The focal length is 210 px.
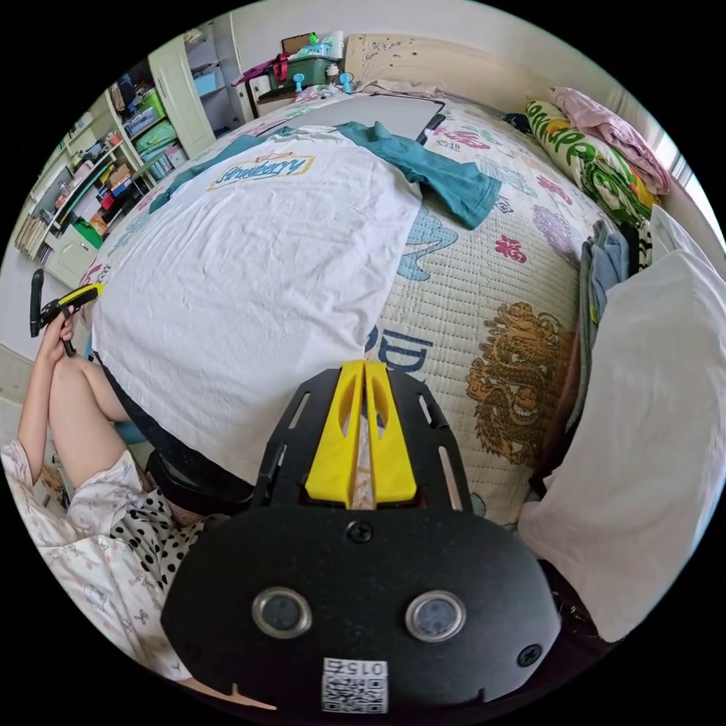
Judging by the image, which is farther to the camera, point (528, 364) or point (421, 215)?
point (421, 215)

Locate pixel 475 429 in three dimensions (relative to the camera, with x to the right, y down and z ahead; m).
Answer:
(0.174, 0.090, 0.285)

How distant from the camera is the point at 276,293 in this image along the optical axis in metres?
0.32

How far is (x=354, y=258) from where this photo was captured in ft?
1.11

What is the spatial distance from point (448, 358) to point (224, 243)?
0.50 metres

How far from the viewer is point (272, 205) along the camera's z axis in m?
0.39

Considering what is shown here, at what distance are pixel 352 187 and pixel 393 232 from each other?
0.17 m

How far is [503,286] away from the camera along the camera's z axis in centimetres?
34.4

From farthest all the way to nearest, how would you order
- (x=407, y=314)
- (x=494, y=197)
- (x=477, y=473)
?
(x=494, y=197), (x=407, y=314), (x=477, y=473)

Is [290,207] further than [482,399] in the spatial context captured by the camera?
Yes

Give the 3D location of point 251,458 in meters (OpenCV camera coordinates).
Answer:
(-0.161, 0.135, 0.281)

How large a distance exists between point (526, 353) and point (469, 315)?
126mm

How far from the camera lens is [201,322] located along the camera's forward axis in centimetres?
31.9

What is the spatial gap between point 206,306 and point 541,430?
2.083ft

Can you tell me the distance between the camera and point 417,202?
39.8 cm

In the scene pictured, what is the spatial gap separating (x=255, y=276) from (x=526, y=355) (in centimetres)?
50.0

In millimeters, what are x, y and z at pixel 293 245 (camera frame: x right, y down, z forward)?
(-120, -227, 346)

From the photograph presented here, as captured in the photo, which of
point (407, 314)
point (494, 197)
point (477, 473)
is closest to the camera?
point (477, 473)

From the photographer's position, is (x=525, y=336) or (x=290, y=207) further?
(x=290, y=207)

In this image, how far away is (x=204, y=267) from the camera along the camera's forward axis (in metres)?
0.35

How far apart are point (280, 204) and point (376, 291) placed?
1.060 ft

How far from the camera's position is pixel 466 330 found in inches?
12.87

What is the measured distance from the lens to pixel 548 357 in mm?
307
